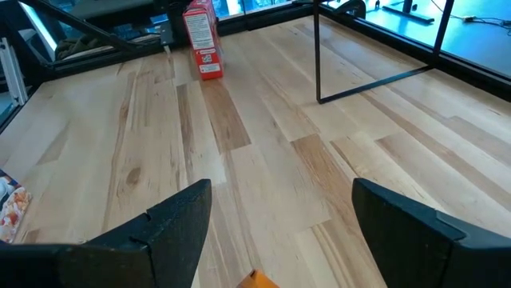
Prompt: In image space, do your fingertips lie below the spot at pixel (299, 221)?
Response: No

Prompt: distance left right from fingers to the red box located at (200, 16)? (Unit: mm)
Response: 111 millimetres to the left

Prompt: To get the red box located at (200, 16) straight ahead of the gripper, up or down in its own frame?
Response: Up

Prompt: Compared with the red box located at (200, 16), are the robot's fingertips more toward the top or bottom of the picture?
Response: Bottom

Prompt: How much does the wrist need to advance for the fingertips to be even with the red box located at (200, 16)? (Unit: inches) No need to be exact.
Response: Approx. 15 inches

